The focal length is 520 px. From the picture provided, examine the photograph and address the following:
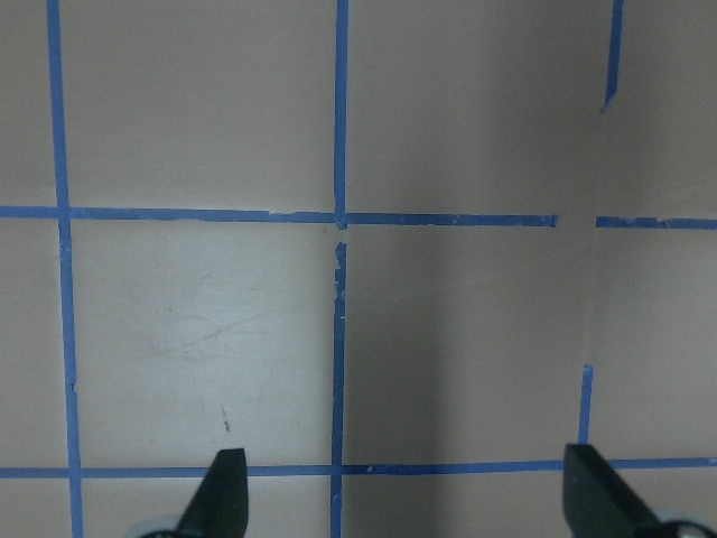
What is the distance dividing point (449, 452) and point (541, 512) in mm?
115

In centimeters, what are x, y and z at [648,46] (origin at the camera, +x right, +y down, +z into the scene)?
(25.6, -20.0, 46.2)

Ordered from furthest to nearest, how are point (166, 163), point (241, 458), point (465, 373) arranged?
1. point (465, 373)
2. point (166, 163)
3. point (241, 458)

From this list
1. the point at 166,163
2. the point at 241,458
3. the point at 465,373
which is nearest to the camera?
the point at 241,458

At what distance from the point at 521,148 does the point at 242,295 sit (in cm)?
28.2

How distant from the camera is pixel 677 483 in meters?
0.519

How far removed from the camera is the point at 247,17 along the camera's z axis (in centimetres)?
43.5

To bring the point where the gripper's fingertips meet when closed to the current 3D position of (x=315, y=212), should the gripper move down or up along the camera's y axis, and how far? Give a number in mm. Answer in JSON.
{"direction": "up", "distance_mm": 109}

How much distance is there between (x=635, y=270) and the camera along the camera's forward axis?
487mm

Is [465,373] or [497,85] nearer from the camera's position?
[497,85]

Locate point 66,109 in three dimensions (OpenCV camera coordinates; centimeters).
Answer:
(-24.7, -13.6, 43.5)

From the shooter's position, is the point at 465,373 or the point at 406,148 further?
the point at 465,373

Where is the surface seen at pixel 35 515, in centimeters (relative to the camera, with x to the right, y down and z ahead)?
(-30.2, 22.6, 47.9)

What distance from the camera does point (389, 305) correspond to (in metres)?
0.475

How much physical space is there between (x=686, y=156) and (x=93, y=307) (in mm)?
552

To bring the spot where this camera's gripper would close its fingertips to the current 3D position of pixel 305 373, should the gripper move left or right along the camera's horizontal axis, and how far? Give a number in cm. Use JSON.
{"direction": "left", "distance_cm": 6.4}

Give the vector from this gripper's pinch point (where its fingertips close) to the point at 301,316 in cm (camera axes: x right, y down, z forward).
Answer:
(-6.7, -1.6, 31.1)

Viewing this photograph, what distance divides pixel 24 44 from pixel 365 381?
409 mm

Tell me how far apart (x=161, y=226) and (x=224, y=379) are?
0.147m

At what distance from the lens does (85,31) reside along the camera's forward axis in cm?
42.8

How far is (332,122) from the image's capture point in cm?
45.1

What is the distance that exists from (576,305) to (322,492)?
0.298 m

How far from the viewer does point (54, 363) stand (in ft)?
1.515

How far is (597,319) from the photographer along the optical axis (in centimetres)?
49.0

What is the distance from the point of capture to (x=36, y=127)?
1.427 feet

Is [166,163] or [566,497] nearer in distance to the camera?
[566,497]

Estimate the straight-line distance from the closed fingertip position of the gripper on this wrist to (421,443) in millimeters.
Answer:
354
